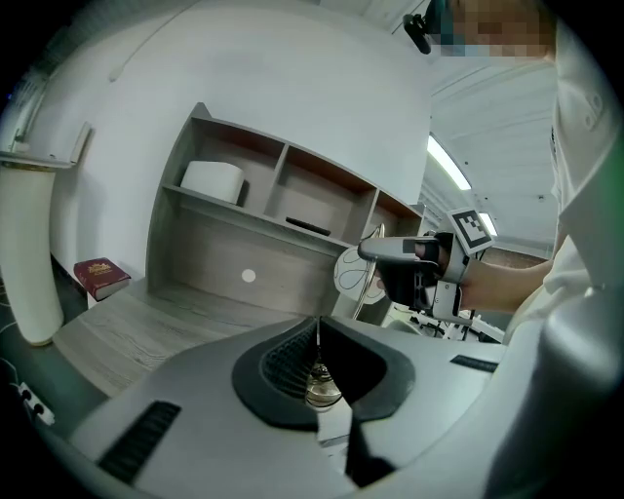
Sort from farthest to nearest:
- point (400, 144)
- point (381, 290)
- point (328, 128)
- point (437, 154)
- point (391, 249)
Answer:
point (437, 154)
point (400, 144)
point (328, 128)
point (381, 290)
point (391, 249)

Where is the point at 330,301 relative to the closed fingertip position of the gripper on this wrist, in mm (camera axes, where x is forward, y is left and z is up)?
(417, -52, -152)

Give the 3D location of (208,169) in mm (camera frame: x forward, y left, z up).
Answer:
(338, 302, 223)

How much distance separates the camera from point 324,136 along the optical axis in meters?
0.505

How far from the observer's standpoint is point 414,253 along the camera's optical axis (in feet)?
0.545

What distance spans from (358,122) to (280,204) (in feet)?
1.687

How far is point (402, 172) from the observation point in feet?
2.049

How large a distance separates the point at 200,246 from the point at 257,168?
35.0cm

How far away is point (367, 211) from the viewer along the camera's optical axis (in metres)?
0.473

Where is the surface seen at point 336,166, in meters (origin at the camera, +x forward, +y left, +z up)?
(0.409, -0.069, 0.245)

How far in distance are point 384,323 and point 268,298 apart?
51.2 centimetres

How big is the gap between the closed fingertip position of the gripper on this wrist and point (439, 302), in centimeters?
15.5

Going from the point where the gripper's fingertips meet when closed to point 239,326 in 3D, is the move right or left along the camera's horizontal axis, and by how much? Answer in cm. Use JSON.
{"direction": "left", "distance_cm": 24.0}

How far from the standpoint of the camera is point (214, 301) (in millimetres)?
452

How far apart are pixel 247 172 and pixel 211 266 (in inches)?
14.37

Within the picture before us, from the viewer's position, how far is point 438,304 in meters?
0.146

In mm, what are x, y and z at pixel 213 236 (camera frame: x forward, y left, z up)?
(464, 359, 38)

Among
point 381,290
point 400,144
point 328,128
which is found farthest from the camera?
point 400,144

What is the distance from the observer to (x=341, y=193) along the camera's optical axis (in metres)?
0.562

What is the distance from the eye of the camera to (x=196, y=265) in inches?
18.18

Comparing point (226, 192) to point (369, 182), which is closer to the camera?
point (226, 192)

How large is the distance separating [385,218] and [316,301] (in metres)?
0.484

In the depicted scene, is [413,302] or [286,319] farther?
[286,319]

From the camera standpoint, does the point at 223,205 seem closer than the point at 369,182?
Yes

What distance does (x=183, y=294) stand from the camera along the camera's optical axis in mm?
401

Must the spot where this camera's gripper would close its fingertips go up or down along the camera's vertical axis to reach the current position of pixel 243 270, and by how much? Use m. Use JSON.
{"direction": "down", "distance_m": 0.034}

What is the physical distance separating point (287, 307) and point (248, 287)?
0.587ft
